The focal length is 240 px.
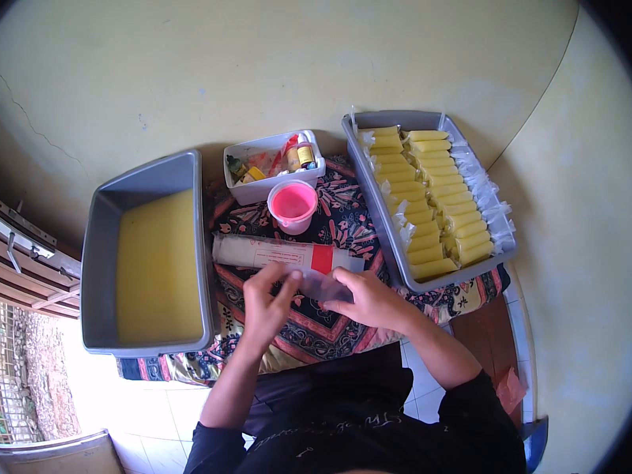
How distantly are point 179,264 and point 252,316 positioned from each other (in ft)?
0.82

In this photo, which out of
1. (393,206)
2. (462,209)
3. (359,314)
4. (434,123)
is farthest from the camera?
(434,123)

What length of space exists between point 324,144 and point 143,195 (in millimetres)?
444

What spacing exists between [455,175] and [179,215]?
2.137ft

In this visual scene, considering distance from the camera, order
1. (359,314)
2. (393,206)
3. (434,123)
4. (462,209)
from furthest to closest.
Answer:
(434,123)
(462,209)
(393,206)
(359,314)

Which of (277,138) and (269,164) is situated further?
(269,164)

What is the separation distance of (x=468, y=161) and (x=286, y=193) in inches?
16.94

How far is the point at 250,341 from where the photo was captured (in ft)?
1.00

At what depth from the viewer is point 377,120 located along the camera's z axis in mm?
493

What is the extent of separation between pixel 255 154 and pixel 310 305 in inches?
13.60

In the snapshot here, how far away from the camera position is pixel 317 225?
20.08 inches

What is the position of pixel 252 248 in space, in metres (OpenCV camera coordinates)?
(-0.122, 0.022, 0.455)

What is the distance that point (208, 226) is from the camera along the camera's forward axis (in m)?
0.49

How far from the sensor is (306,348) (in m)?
0.41

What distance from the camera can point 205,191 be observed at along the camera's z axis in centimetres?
50.2

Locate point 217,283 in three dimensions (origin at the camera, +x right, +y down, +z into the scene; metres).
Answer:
(-0.193, 0.090, 0.442)

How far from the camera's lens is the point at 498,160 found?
0.80 m

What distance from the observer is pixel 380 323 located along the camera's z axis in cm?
31.5

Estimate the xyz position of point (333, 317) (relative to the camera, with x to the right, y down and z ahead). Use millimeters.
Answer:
(34, 150, 438)

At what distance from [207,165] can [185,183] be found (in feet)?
0.27

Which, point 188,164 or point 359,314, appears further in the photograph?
point 188,164

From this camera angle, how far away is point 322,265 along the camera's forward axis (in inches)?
18.05

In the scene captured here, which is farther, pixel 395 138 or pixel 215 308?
pixel 395 138
